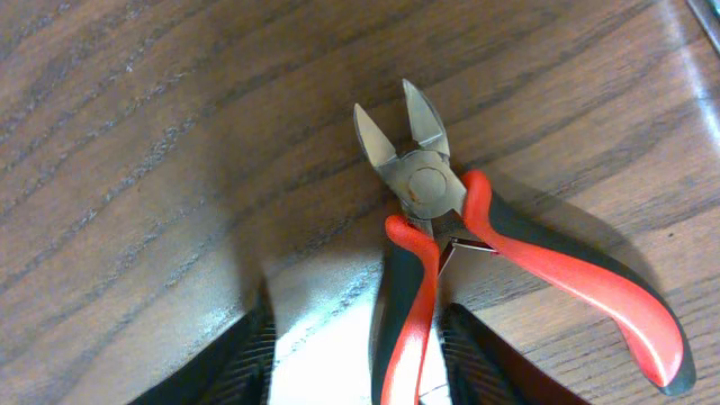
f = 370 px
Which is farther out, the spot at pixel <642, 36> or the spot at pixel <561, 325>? the spot at pixel <561, 325>
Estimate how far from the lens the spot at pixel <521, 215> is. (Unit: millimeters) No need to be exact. 81 millimeters
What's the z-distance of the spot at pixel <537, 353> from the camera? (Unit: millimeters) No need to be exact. 102 millimeters
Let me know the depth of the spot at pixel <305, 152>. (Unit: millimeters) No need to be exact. 84 millimeters
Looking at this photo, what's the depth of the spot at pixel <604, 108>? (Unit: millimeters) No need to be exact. 83 millimeters
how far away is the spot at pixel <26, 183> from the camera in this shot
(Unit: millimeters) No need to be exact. 85 millimeters
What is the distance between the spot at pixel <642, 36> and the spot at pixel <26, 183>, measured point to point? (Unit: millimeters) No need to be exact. 144 millimeters
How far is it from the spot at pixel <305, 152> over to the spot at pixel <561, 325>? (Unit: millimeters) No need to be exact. 83 millimeters
